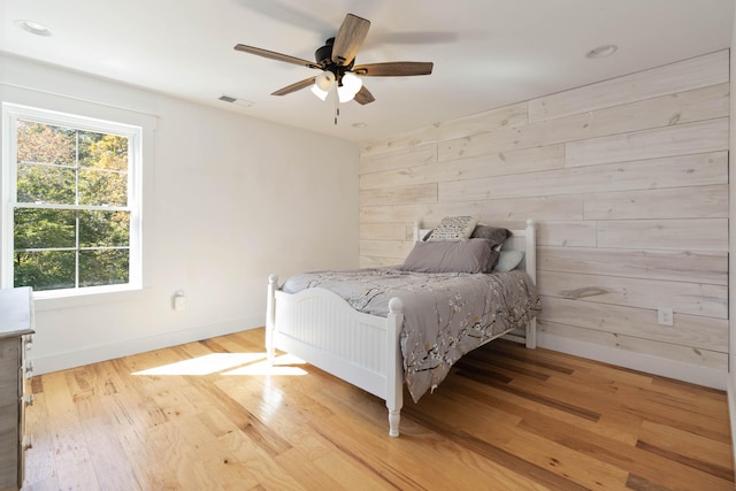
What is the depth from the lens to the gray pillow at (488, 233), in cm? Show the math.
Opposite edges: (474, 228), (509, 237)
Physical span across the line of sight ≈ 32.4 cm
Span in pixels = √((509 − 474)² + (237 − 228)²) = 36 px
Focal length ≈ 360 px
Depth = focal length × physical span / span in pixels = 360 × 32.4 / 36 = 324.0 cm
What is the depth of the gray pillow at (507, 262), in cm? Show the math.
Opposite edges: (494, 269), (523, 252)
Physical span across the line of sight ≈ 29.7 cm
Span in pixels = √((523 − 494)² + (269 − 252)²) = 34 px
Depth = focal length × physical span / span in pixels = 360 × 29.7 / 34 = 314.5 cm
